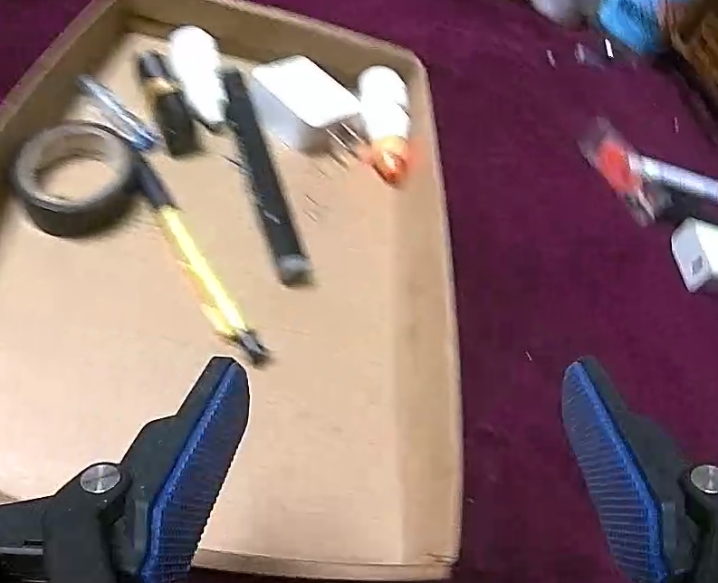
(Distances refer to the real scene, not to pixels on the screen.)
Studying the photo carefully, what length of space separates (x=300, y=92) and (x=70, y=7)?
18.6cm

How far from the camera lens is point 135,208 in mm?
239

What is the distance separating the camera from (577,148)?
1.317 feet

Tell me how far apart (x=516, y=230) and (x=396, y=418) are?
0.497ft

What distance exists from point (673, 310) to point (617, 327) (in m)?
0.062

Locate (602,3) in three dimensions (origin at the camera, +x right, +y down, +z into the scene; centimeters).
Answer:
(28.4, -33.3, 54.0)

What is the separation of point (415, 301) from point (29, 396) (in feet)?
0.544

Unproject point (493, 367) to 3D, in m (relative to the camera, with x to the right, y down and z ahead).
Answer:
(0.063, 0.037, 0.257)

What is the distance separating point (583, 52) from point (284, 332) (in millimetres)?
476

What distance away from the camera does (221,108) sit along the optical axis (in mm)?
276

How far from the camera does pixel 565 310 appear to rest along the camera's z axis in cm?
29.5

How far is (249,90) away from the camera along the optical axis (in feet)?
0.954

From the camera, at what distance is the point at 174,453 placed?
87 mm

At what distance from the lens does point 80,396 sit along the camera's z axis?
186 mm

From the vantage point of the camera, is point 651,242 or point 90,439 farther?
point 651,242

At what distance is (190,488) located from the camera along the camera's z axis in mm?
86

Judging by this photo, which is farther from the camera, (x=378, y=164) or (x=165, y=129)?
(x=378, y=164)

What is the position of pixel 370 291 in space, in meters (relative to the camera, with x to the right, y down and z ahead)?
(0.005, 0.000, 0.258)

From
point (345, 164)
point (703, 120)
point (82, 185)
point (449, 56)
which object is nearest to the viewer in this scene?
point (82, 185)

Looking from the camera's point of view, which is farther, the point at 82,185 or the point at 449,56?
the point at 449,56

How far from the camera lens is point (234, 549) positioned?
175mm

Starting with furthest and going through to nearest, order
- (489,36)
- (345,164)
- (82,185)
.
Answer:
(489,36) → (345,164) → (82,185)

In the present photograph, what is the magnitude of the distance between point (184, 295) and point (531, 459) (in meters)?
0.166
